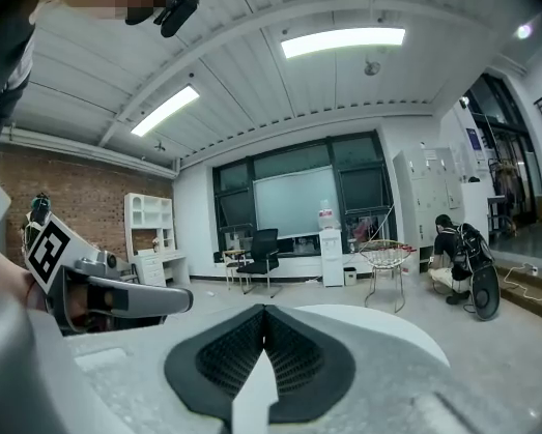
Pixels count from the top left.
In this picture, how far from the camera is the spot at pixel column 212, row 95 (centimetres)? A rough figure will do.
184 centimetres
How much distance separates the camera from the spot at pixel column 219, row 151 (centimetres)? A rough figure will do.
307 centimetres
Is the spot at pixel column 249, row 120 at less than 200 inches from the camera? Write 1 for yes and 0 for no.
1
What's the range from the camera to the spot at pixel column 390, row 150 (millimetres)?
2132 millimetres
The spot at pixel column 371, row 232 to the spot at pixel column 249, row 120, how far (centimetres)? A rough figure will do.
291 centimetres
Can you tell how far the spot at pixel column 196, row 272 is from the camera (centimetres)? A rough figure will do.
318 centimetres
